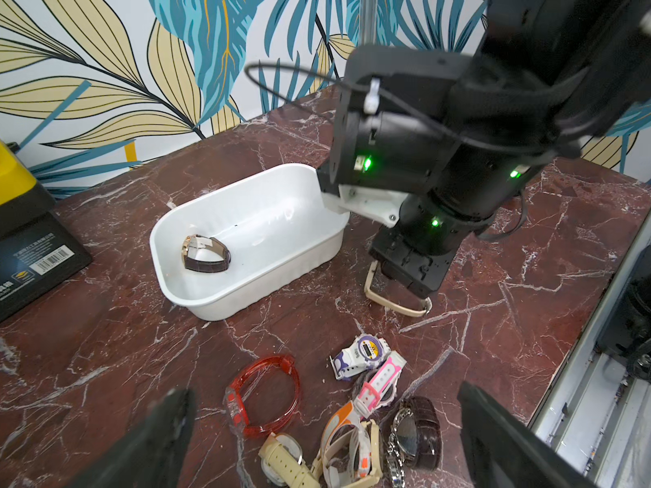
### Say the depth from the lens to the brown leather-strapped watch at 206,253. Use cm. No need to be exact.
Around 38 cm.

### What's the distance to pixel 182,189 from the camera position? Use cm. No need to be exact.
Around 51 cm.

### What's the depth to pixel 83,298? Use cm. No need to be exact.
Pixel 83,298 sits about 37 cm away.

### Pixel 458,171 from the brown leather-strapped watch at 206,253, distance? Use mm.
Roughly 328 mm.

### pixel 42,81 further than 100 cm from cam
no

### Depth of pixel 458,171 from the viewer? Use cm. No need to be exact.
It's 17 cm away.

